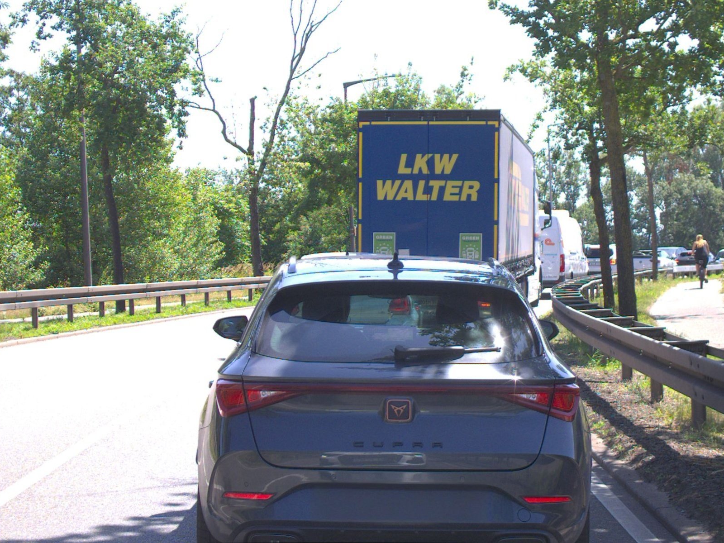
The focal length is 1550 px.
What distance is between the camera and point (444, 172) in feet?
90.5

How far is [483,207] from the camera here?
27.5 meters

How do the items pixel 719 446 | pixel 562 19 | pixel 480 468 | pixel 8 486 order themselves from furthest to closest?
pixel 562 19, pixel 719 446, pixel 8 486, pixel 480 468

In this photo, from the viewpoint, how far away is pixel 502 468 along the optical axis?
19.3 feet

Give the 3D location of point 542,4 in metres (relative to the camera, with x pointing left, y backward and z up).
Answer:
(-2.65, -22.80, 3.90)

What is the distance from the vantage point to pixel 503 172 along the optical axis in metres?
27.3

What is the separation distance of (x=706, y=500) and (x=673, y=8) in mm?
12787

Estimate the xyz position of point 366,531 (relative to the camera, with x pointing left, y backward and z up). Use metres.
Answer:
(-0.02, -5.88, -0.98)

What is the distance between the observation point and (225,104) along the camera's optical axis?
4501cm

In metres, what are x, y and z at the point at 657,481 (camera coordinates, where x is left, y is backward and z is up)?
(-1.80, -9.48, -1.27)

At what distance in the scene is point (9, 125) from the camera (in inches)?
2329

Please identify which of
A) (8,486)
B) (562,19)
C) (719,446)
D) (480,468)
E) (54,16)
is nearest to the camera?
(480,468)

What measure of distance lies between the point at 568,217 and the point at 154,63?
19.5m

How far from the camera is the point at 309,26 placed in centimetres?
4598

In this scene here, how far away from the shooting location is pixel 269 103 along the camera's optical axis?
1836 inches

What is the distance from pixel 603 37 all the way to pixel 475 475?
56.7 feet

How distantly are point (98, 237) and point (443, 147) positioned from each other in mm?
16041

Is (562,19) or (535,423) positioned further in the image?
(562,19)

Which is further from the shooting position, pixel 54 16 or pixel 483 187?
pixel 54 16

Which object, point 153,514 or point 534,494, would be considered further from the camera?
point 153,514

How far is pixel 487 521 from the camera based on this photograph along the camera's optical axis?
5.86 meters

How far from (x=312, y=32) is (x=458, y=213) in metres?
19.9

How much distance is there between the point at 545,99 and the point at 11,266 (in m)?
21.9
